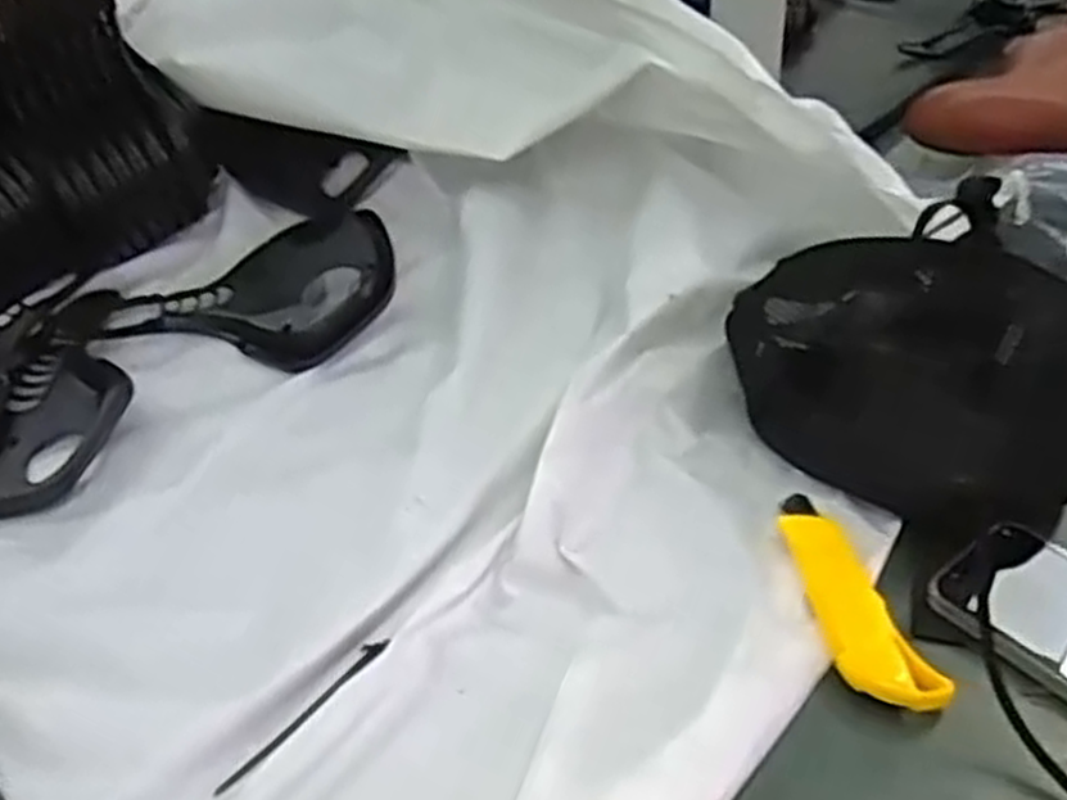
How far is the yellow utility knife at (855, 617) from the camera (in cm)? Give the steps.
Edges: (784, 501), (936, 712)
Physical size across the view ~ 13.8 cm
Size in the image = sqrt((936 - 784)**2 + (712 - 501)**2) = 260 px
Focal length ~ 1030 px
Depth = focal length * physical size / size in the image = 1030 * 13.8 / 260 = 54.7 cm
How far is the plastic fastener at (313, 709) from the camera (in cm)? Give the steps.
Edges: (220, 796), (385, 638)
Physical size across the view ~ 11.6 cm
Size in the image = sqrt((385 - 220)**2 + (796 - 638)**2) = 228 px
Depth = focal length * physical size / size in the image = 1030 * 11.6 / 228 = 52.4 cm
